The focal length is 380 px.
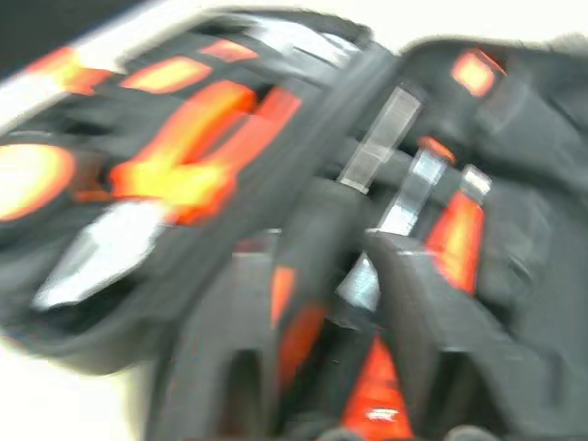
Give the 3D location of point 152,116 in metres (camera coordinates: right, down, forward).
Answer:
(-0.068, -0.050, 0.183)

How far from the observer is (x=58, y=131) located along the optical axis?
0.176 m

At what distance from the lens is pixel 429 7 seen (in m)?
0.308

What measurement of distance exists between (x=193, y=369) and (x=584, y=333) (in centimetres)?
12.3

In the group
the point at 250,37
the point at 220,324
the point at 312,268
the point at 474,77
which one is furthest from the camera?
the point at 250,37

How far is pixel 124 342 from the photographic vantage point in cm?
11.1

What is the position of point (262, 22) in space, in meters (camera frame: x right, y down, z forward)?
(-0.021, -0.134, 0.255)

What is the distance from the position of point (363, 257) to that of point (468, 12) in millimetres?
269

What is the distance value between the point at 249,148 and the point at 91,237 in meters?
0.071

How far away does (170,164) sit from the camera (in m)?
0.157

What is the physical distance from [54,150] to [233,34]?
5.76 inches

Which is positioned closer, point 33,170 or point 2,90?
point 33,170

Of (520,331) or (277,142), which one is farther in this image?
(277,142)

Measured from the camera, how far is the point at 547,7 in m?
0.291

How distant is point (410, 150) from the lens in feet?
0.542

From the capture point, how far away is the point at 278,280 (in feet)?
0.347

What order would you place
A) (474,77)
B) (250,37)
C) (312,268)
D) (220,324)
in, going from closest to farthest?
(220,324)
(312,268)
(474,77)
(250,37)

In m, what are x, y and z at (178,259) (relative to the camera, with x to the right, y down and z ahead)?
(-0.037, 0.013, 0.123)

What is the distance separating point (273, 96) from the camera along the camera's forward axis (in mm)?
201

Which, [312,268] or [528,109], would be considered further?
[528,109]

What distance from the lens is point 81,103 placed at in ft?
0.638

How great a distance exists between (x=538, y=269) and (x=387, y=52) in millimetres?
140

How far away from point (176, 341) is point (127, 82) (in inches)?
6.24
